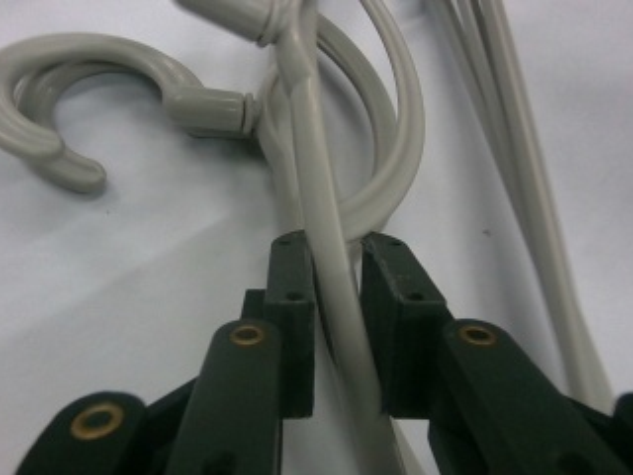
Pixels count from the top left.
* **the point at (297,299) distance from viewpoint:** 0.076 m
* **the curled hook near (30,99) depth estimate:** 0.140 m
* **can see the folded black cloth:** no
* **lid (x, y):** not in frame
